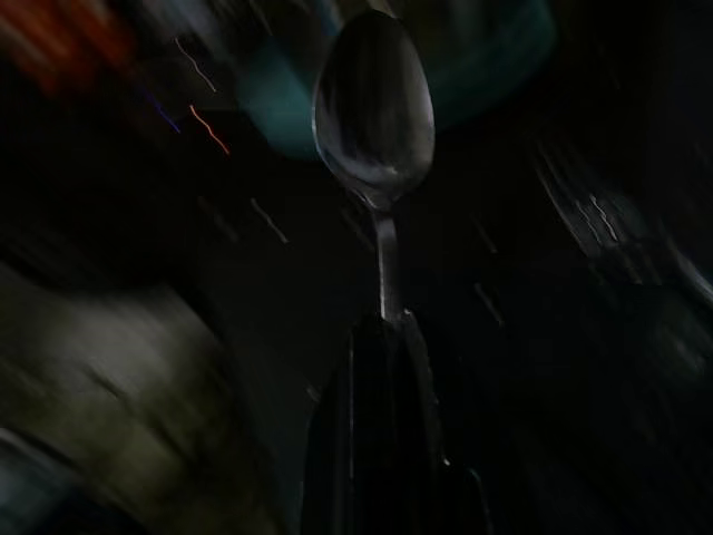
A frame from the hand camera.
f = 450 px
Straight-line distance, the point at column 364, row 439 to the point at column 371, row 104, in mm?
It's about 95 mm.
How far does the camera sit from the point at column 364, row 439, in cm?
7.0 cm or so.
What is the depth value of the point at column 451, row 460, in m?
It's about 0.066 m away.
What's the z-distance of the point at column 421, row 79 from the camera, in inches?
The depth is 5.2 in.
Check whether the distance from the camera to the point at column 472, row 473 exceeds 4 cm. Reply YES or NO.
YES
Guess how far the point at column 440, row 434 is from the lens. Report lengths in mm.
I'd say 69 mm.
